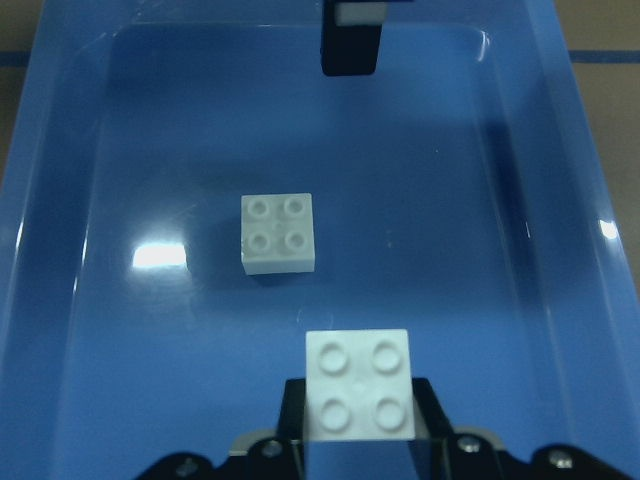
How far from the camera would you say the block at (358,369) is (m)? Leave out the unit.
Answer: 0.140
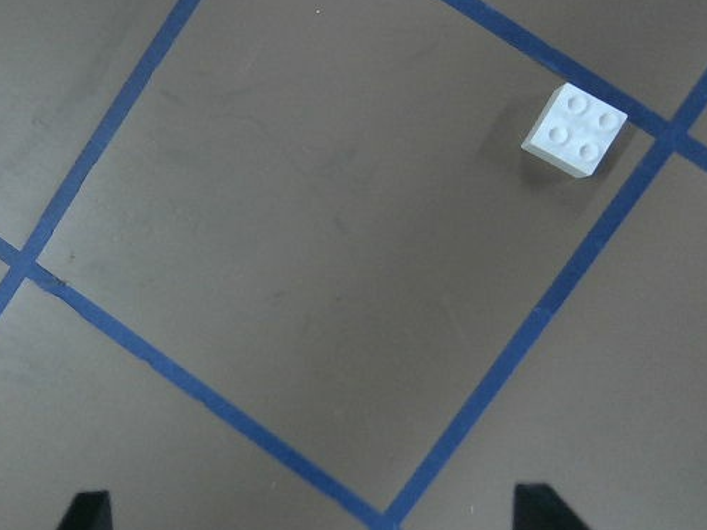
How far from the camera would you say the white studded block is (m)? Leave out the unit.
Answer: 0.304
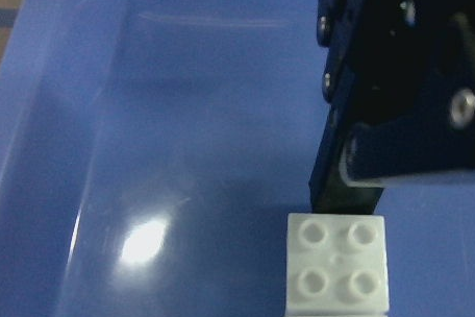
How far from the camera would you say the white studded block at (336,261) is (m)? Leave out the unit.
Answer: 0.154
